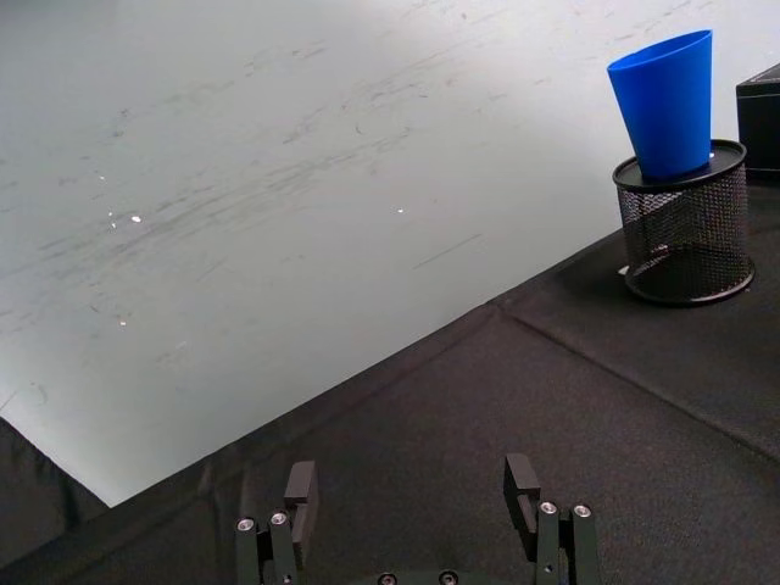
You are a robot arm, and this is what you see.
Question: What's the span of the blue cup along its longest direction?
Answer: I make the blue cup about 0.093 m.

